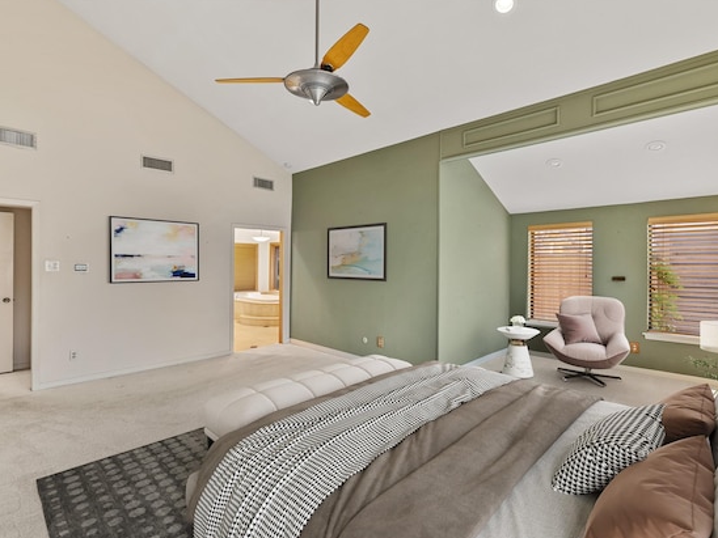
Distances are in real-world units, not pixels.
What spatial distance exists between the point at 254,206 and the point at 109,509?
4486 mm

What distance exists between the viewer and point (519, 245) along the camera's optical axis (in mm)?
5731

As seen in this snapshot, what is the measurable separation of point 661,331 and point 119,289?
6647 mm

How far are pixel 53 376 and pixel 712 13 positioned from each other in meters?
6.56

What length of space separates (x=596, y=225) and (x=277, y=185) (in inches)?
187

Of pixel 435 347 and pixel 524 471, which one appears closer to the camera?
pixel 524 471

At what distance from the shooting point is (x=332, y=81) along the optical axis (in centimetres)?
221

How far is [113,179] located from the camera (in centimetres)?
465

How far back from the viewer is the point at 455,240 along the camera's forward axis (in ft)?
15.3

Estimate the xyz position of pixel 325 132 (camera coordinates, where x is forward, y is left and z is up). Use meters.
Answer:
(5.00, 0.42, 1.78)

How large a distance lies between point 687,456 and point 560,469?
0.39 m

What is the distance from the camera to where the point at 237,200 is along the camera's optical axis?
225 inches

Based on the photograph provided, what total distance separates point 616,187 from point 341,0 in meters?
3.74

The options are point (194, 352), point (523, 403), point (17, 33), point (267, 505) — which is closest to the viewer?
point (267, 505)

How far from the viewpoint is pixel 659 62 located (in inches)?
111

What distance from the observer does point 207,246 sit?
5433 mm

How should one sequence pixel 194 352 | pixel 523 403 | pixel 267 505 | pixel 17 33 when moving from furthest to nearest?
pixel 194 352
pixel 17 33
pixel 523 403
pixel 267 505

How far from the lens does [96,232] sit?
455 centimetres

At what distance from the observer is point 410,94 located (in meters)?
3.92

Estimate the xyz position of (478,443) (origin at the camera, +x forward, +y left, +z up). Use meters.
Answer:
(1.53, -0.50, -0.72)

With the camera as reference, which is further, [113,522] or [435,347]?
[435,347]

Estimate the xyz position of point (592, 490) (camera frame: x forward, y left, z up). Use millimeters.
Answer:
(1219, -780, -736)

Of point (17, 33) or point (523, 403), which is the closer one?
point (523, 403)
